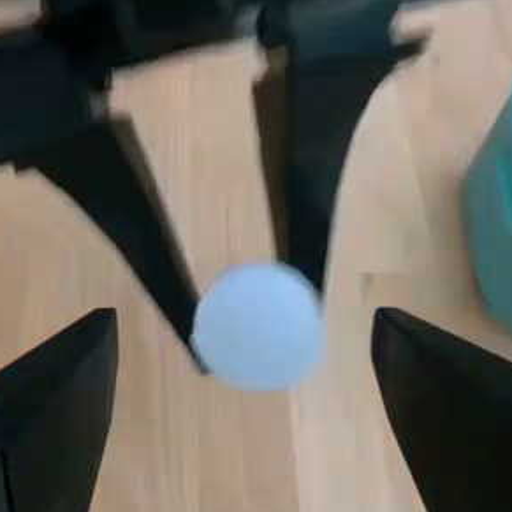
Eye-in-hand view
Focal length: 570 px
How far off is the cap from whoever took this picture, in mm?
117
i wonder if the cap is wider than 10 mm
yes
